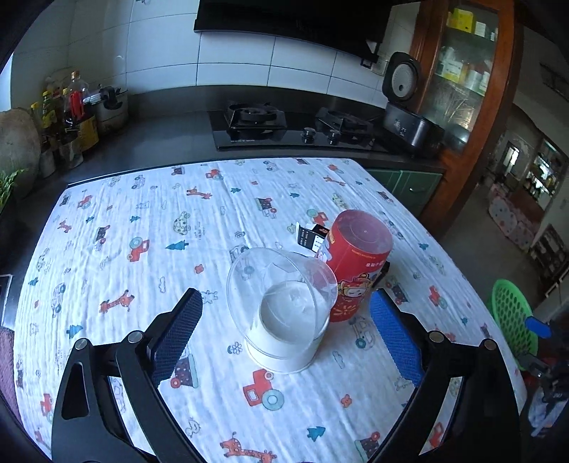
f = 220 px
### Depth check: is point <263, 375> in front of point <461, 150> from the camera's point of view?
yep

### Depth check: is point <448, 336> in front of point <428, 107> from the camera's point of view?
yep

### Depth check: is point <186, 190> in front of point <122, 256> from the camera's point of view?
nope

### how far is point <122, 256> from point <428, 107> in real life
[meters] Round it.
1.50

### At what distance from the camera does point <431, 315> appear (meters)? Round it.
0.25

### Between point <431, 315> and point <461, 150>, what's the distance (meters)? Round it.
1.07

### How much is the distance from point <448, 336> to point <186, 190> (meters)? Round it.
0.49

